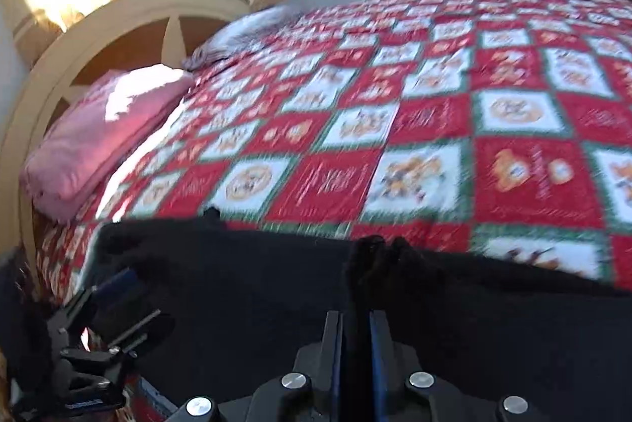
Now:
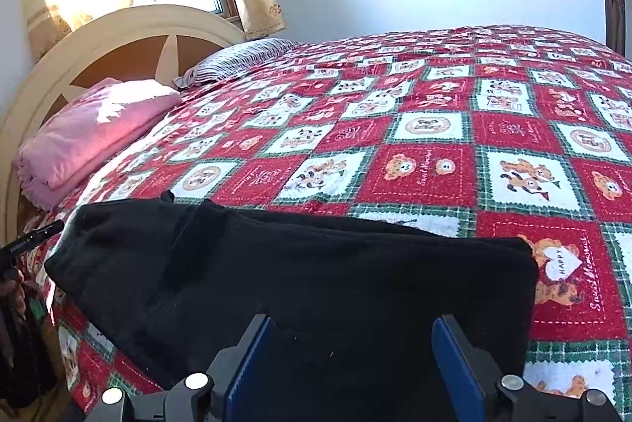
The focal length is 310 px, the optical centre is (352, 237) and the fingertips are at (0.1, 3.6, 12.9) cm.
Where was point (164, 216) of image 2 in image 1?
[227, 246]
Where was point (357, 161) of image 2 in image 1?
[454, 160]
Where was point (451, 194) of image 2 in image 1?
[578, 212]
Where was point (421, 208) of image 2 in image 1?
[554, 231]
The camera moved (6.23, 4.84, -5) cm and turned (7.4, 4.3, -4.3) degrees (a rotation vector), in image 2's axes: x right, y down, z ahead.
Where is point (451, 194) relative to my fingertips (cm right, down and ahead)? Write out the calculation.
Match in image 1: (578, 212)
Lens distortion: too large to triangulate
Depth by eye ≈ 22.6 cm
Right of the camera ≈ 7.6 cm
Down from the camera ≈ -3.3 cm
Offset = (right, down, depth) − fingertips = (7.6, -3.3, 22.6) − (0.1, 3.6, 12.9) = (7.5, -6.9, 9.7) cm
Is that point where the fingertips would close? no
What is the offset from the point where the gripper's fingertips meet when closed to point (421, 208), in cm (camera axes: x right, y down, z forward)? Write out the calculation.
Match in image 1: (554, 231)
Lens distortion: too large to triangulate
Depth by eye ≈ 22.1 cm
Right of the camera ≈ 5.1 cm
Down from the camera ≈ -2.2 cm
Offset = (right, down, depth) − fingertips = (5.1, -2.2, 22.1) − (0.1, 3.6, 12.9) = (5.0, -5.8, 9.2) cm
Is that point where the fingertips would close? no
